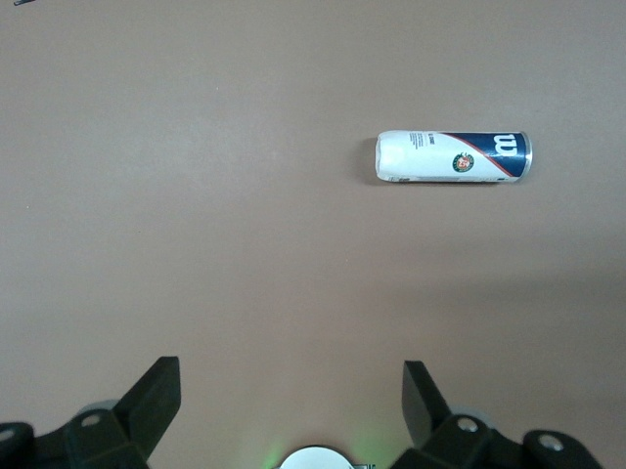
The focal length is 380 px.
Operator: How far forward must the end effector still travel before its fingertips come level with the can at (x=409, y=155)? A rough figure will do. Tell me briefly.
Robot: Looks like 0.39m.
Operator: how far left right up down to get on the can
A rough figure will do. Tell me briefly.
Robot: Move 0.14m right and 0.15m up to align with the can.
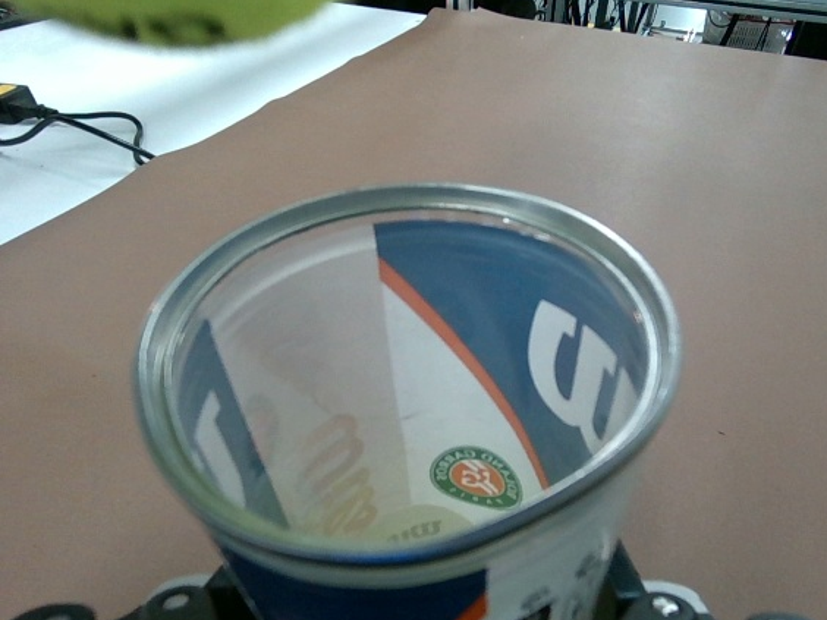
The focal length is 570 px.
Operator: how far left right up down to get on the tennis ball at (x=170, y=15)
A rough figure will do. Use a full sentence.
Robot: Move 0.07m left and 0.15m up to align with the tennis ball at (x=170, y=15).
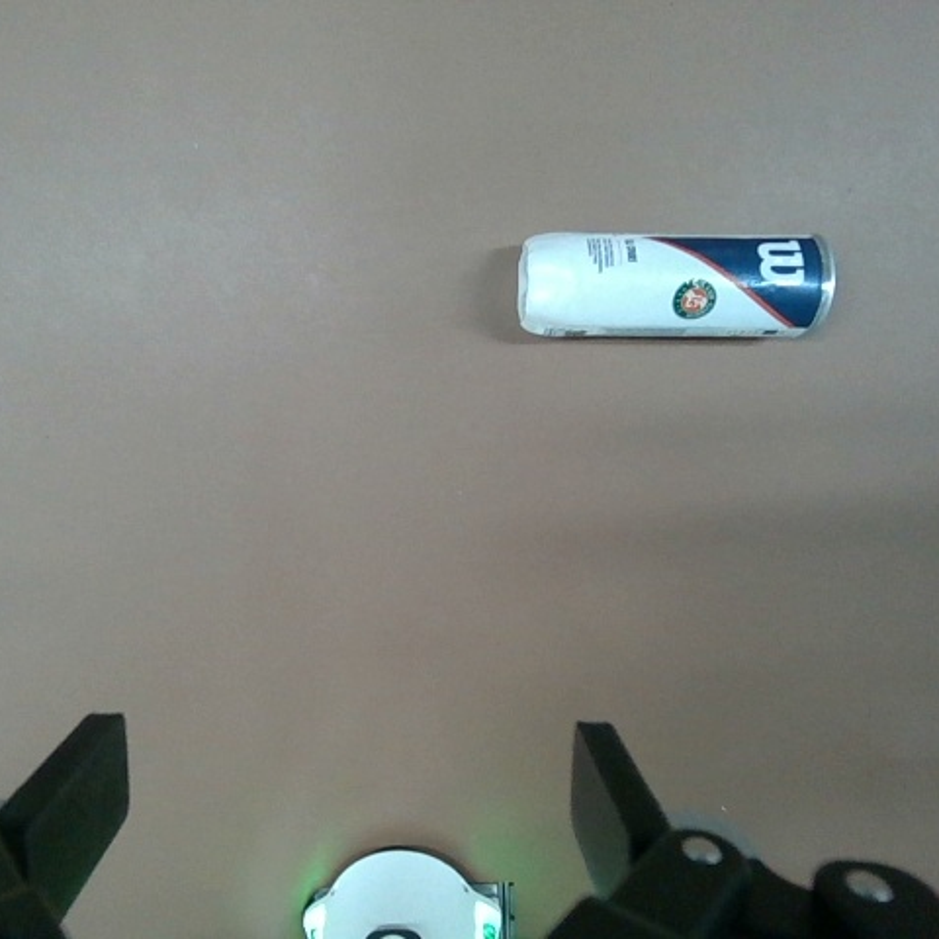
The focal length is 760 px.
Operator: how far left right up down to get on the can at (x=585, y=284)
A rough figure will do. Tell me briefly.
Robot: Move 0.14m right and 0.17m up to align with the can.
